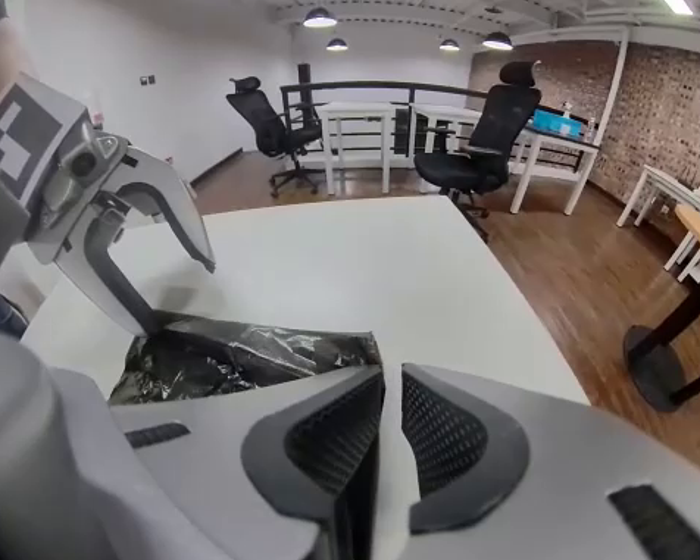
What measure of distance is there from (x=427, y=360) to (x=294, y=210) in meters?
0.228

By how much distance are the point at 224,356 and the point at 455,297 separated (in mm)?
173

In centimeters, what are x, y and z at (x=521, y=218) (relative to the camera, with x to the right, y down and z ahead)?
(146.5, -51.0, 150.4)

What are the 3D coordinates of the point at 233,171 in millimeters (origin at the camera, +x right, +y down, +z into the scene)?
(-1648, -1417, 2737)

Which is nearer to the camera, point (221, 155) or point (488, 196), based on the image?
point (488, 196)

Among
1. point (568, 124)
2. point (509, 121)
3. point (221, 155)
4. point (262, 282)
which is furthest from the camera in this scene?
point (221, 155)

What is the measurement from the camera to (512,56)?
7.987ft

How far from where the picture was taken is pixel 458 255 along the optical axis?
7.79 inches

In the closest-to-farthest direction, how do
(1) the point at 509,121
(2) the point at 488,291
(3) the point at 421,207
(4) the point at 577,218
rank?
(2) the point at 488,291, (3) the point at 421,207, (1) the point at 509,121, (4) the point at 577,218

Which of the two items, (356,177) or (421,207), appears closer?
(421,207)

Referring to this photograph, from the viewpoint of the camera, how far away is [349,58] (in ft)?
12.847

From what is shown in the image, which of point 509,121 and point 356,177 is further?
point 356,177

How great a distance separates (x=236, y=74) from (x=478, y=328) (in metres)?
4.726

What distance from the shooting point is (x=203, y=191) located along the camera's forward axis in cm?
232.7

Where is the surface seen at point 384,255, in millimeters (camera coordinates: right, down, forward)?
(32, -23, 207)

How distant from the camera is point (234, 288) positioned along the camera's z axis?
0.638 ft

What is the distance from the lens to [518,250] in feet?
4.101

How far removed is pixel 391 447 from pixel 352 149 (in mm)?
2809

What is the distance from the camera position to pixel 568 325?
2.698 feet

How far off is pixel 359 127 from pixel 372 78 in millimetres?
3755

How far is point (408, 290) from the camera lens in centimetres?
17.6

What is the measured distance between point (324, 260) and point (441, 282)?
0.108m

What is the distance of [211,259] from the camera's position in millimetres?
173
